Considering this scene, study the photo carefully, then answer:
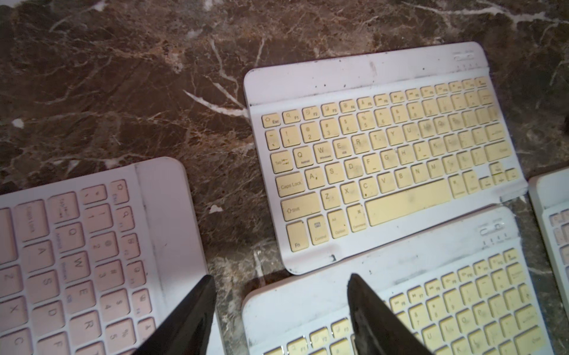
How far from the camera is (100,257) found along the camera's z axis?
12.3 centimetres

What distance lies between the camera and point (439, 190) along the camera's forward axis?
0.178 metres

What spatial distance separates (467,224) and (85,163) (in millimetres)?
305

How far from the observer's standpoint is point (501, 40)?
0.217m

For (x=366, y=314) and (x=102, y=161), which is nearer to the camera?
(x=366, y=314)

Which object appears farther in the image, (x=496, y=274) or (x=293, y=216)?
(x=496, y=274)

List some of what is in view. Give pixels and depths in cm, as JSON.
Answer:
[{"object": "pink keypad", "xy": [77, 261], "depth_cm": 12.0}]

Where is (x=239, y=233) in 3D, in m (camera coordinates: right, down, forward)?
(-0.029, 0.041, 0.144)

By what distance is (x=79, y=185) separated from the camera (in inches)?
4.92

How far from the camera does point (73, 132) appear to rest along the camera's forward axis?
0.133 m

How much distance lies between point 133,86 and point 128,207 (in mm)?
81

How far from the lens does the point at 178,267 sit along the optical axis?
0.129 meters

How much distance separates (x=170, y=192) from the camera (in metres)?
0.134

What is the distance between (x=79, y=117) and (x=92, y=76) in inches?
1.12

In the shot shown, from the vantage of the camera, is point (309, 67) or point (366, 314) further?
point (309, 67)

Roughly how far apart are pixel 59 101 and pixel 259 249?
6.48 inches

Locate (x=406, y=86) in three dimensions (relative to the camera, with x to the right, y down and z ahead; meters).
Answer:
(0.115, -0.074, 0.181)

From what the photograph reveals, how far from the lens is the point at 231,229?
0.470ft
